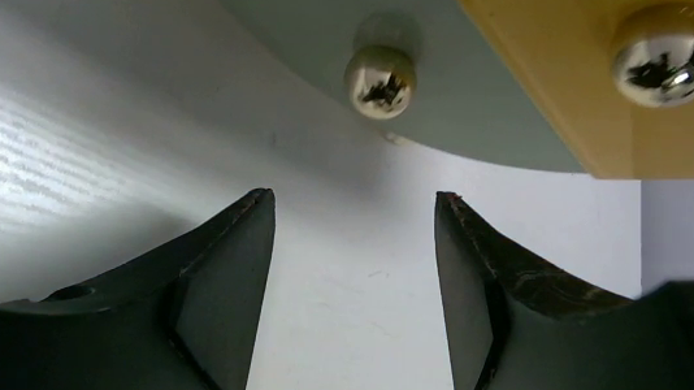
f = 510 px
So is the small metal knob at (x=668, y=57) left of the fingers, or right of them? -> Right
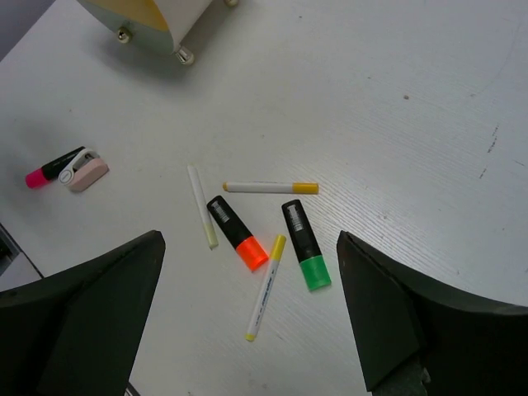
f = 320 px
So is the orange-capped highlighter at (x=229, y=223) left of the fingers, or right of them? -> Left
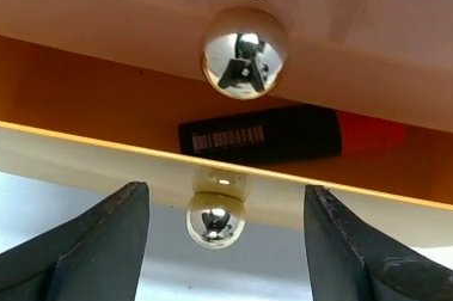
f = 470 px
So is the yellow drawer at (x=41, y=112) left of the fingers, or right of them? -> Left
